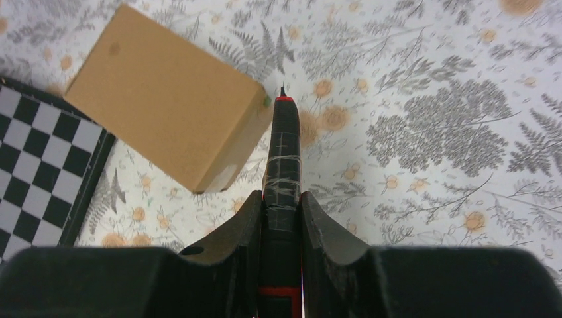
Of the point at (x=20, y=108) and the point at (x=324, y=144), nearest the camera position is the point at (x=324, y=144).
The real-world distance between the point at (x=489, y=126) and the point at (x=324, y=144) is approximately 0.179 m.
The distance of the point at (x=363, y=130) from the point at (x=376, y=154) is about 0.031 m.
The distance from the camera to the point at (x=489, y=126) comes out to 0.309 m.
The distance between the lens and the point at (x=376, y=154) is 0.327 m.
